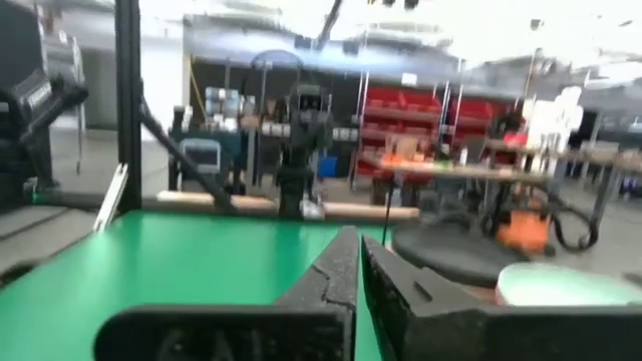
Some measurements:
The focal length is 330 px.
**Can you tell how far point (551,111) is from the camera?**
3.06 meters

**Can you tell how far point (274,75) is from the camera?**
3.56 meters

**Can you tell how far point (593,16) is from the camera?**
3.88 meters

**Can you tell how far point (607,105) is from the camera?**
4.15 meters

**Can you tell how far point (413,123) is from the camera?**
3.87 meters

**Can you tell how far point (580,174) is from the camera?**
4.45 meters

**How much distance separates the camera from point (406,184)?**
3.08 meters

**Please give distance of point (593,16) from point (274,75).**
3.88 meters

